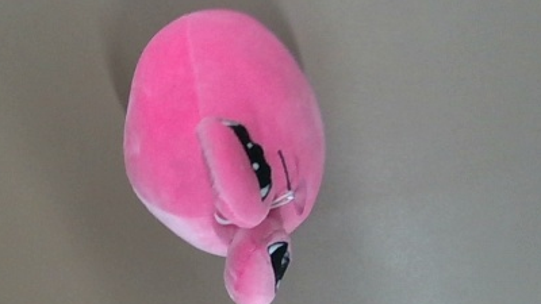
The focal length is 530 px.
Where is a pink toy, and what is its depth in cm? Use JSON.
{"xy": [226, 147], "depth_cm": 28.3}
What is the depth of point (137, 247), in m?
0.529
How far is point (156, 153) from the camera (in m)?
0.348
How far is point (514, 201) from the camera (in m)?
0.452
